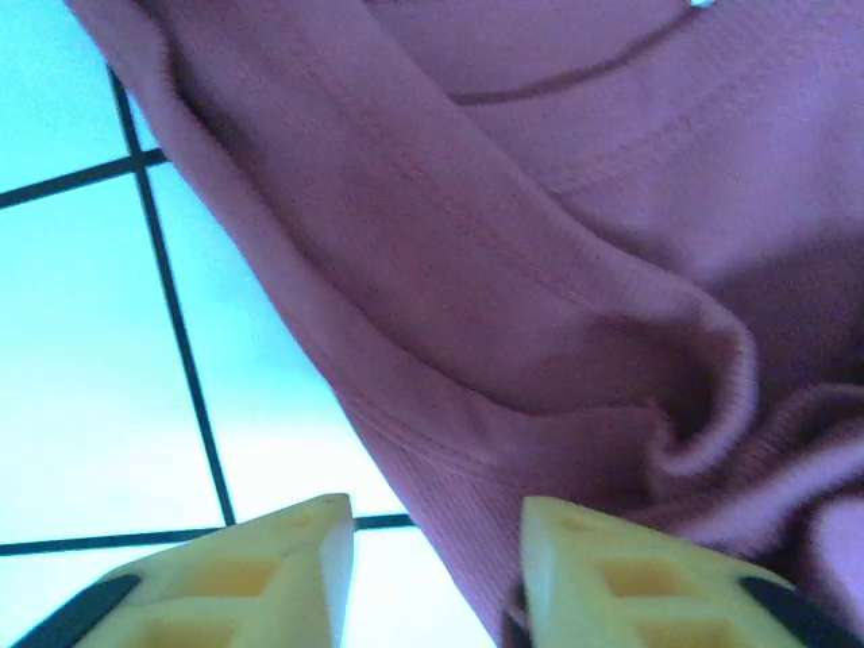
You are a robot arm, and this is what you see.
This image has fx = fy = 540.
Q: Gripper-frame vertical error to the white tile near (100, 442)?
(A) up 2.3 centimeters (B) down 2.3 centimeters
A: (B)
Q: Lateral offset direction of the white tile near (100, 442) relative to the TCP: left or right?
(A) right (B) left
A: (B)
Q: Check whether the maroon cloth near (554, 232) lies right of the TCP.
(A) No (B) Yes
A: (B)
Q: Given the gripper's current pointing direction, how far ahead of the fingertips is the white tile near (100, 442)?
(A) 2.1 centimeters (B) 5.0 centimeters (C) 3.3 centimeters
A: (B)
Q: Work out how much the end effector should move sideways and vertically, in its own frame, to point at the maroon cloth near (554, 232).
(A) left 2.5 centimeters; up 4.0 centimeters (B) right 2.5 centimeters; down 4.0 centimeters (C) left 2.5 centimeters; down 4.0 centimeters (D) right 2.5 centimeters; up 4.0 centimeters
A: (D)
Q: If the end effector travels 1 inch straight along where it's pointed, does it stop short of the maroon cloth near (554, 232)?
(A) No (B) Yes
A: (B)
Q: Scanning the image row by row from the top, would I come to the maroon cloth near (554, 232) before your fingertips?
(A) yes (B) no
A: (A)
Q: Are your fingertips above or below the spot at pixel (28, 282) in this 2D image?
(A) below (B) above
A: (A)
